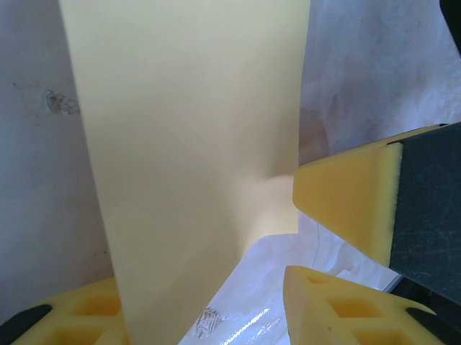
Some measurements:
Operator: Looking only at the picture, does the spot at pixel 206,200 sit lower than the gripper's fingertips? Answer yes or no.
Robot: no
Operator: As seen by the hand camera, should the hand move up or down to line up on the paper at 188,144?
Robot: up
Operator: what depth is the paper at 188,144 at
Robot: 8.6 cm
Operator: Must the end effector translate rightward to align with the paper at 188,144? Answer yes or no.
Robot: no
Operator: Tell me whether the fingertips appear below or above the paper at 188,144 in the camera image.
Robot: below
